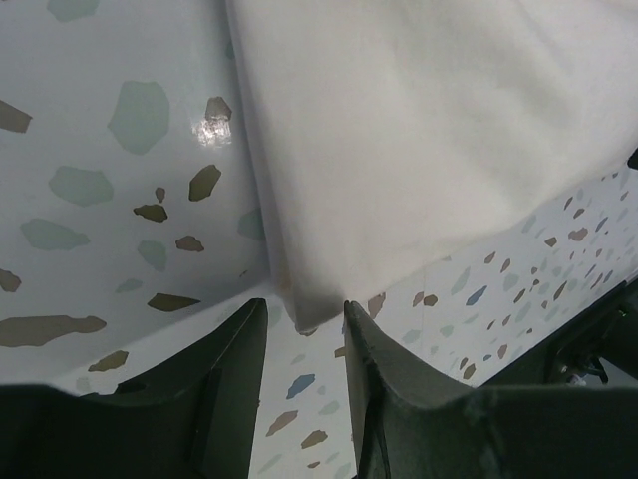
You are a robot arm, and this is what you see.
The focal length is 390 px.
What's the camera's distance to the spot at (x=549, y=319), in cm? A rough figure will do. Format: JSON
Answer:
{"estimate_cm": 36}
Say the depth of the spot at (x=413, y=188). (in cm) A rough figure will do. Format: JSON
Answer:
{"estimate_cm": 15}
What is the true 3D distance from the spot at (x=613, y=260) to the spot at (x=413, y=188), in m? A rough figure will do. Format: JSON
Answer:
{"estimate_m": 0.34}
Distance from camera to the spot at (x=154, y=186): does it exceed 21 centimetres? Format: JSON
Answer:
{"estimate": false}
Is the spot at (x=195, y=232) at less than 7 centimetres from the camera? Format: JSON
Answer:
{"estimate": false}
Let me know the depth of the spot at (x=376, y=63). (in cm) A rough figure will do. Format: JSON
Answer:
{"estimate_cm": 12}
